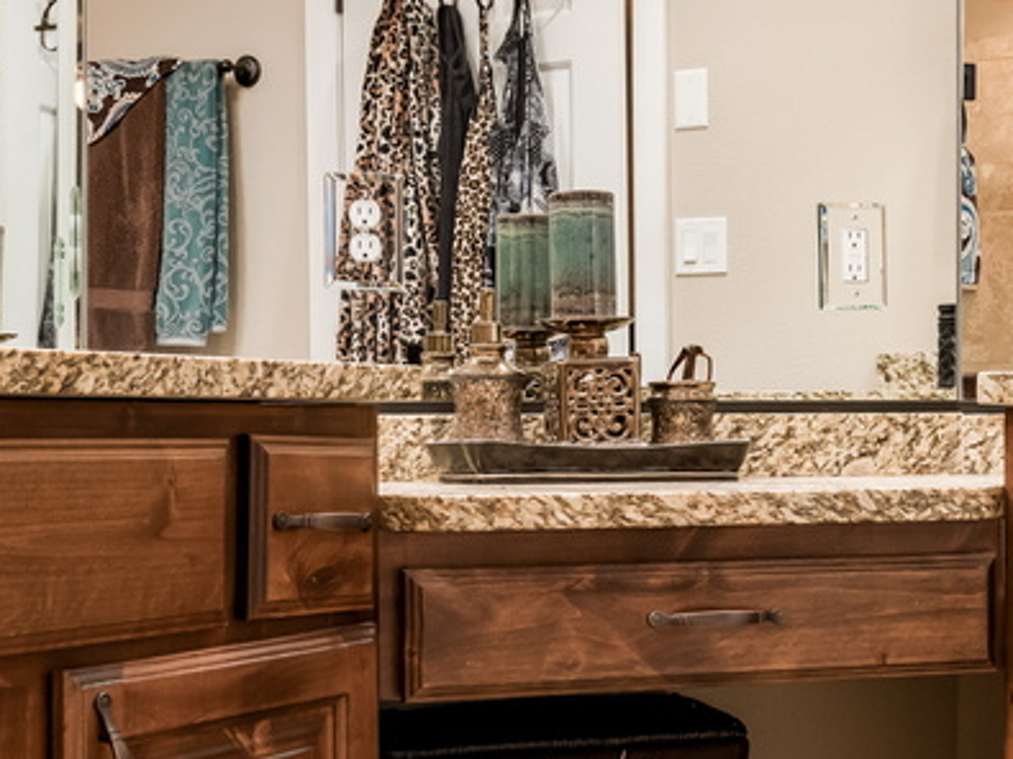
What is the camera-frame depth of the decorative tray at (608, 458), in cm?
202.7
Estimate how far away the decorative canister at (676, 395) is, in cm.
210.4
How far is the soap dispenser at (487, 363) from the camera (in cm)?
206.6
